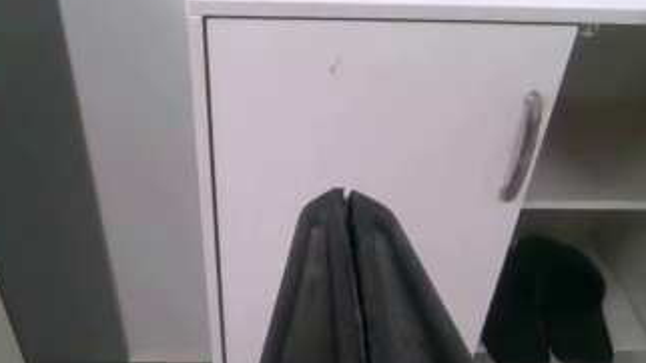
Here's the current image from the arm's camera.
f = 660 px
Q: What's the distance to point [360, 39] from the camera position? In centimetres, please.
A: 44.4
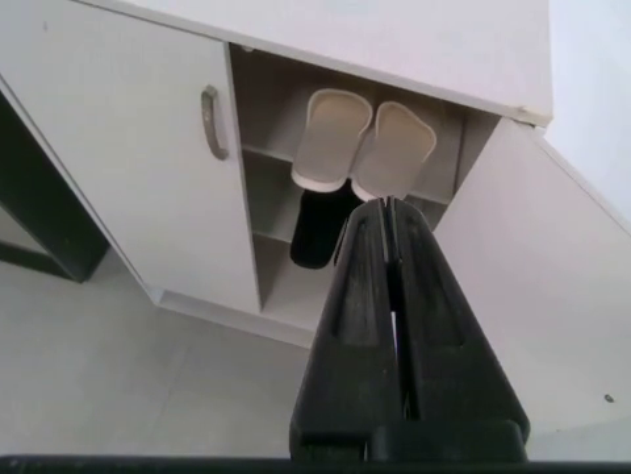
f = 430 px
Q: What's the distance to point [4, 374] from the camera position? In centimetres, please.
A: 104.1
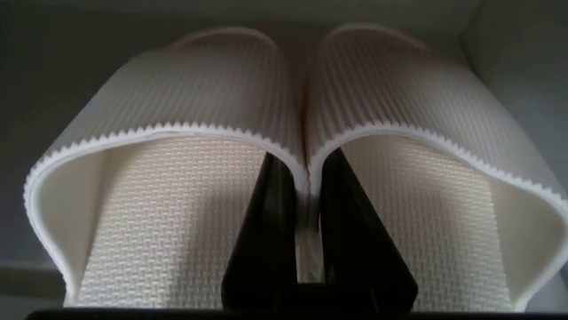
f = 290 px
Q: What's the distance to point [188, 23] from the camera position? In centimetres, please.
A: 24.4
